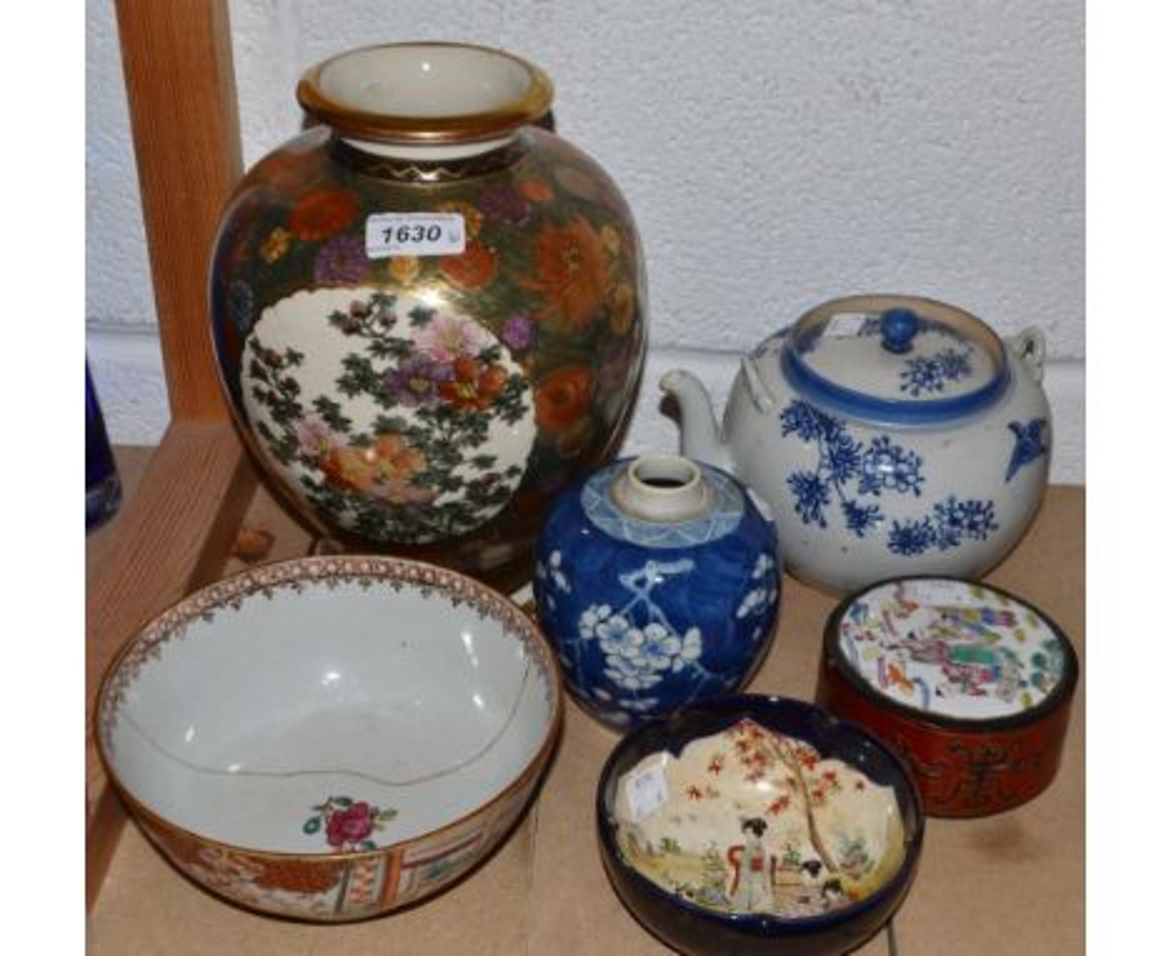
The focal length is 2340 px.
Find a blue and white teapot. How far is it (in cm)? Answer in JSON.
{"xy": [882, 436], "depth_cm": 122.7}
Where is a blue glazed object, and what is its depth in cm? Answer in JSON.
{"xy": [656, 586], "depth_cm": 114.9}
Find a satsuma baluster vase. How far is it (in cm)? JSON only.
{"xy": [426, 309], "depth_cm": 115.5}
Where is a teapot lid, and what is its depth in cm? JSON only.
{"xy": [894, 359], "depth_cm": 124.7}
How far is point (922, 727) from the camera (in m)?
1.146
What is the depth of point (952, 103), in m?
1.302
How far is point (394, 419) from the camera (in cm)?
117.8
